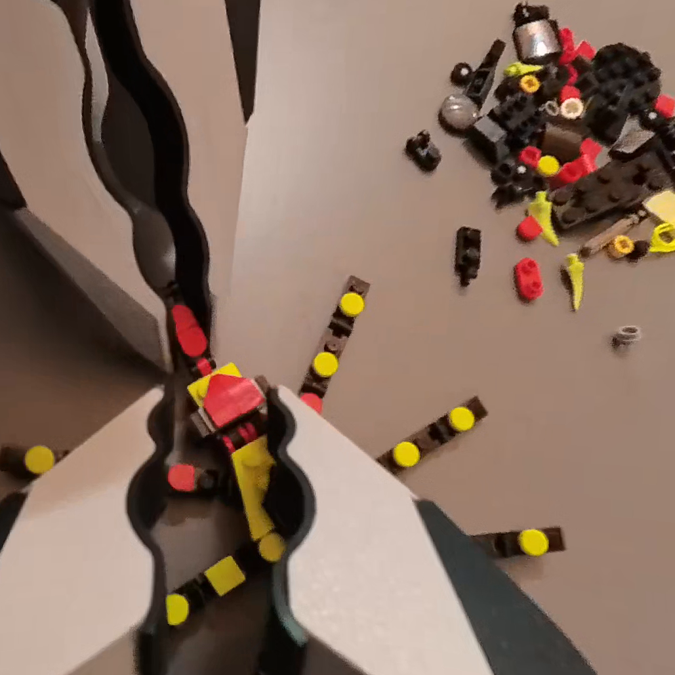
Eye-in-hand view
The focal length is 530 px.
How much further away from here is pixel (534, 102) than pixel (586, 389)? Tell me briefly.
Estimated 42 mm.

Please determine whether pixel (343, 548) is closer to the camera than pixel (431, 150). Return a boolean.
true

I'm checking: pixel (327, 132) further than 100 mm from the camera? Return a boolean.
true

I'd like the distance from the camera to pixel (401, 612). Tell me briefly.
Estimated at 70 mm.

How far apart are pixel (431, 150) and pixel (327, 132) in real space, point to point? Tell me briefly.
Best guess: 40 mm.

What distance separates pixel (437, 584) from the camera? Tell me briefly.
I'd say 76 mm.

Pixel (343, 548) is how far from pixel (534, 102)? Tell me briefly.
approx 229 mm

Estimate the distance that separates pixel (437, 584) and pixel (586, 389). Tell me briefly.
The distance is about 159 mm.

